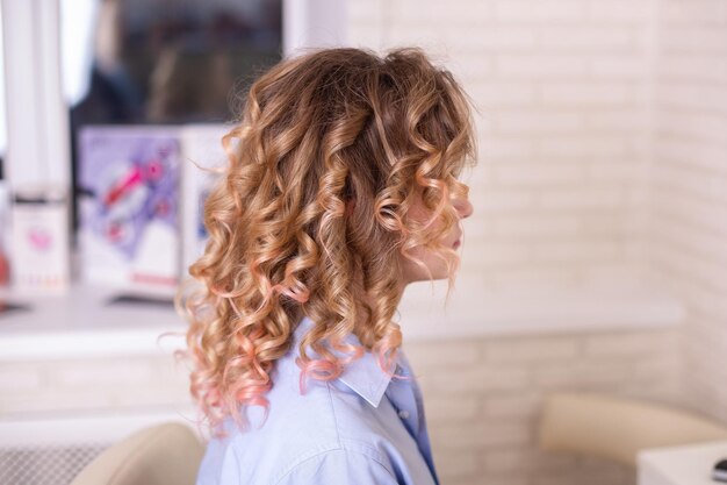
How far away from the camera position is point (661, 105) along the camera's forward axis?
2352 millimetres

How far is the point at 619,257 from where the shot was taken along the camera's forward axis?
2.45m

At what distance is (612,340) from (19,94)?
1660mm

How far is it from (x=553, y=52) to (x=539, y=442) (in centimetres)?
95

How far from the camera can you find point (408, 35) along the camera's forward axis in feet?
7.29

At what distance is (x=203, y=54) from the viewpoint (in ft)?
8.50

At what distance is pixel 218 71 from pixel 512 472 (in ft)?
4.36

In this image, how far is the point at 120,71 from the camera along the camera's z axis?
2.59 metres

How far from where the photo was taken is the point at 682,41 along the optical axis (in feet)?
7.38

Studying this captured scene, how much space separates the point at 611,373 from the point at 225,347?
1334 millimetres

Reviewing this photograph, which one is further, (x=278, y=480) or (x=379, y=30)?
(x=379, y=30)

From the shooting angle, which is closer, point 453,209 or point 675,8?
point 453,209

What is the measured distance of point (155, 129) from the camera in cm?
248

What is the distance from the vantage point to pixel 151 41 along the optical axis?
8.43 ft

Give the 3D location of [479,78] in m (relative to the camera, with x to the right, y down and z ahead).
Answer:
(0.28, -0.39, 2.26)

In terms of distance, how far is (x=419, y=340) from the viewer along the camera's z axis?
7.38 ft

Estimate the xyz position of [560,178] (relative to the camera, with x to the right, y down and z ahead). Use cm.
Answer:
(49, -16, 237)

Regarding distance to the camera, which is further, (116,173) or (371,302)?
(116,173)

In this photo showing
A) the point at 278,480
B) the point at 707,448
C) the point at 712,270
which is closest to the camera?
the point at 278,480

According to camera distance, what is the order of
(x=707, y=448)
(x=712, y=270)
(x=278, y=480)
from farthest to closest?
(x=712, y=270), (x=707, y=448), (x=278, y=480)

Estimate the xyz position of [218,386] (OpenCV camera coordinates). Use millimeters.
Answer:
(-211, 210, 1377)

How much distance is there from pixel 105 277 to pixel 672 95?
1.51 meters

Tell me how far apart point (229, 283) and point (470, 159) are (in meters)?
0.39
